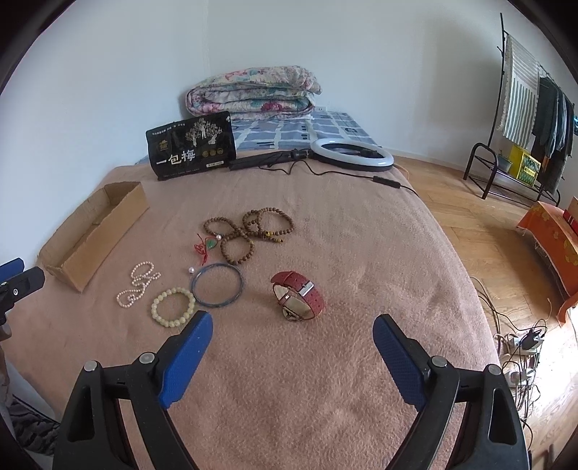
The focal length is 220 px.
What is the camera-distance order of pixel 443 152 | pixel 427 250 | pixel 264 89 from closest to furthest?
1. pixel 427 250
2. pixel 264 89
3. pixel 443 152

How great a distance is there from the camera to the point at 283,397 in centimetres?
17.8

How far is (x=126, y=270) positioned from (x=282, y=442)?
32.5 centimetres

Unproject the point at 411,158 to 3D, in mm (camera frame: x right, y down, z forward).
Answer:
(1013, -781, 1560)

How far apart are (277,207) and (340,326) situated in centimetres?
24.4

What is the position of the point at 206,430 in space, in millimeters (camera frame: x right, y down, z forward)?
(-79, 168, 147)

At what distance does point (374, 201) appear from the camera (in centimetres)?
41.4

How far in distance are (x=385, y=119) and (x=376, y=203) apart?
1439mm

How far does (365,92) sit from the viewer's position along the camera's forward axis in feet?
4.097

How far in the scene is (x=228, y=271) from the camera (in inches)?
11.40

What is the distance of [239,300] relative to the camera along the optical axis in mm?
258

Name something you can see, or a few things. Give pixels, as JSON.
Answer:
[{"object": "watch", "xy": [298, 299]}, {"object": "clothes rack", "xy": [520, 119]}, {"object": "bangle", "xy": [216, 285]}]

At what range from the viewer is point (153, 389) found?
0.174ft

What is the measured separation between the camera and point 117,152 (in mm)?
603

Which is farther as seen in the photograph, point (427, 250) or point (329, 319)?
point (427, 250)

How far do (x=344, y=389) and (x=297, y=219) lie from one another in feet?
0.876

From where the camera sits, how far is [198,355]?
9.0cm

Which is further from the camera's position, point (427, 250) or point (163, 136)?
point (163, 136)
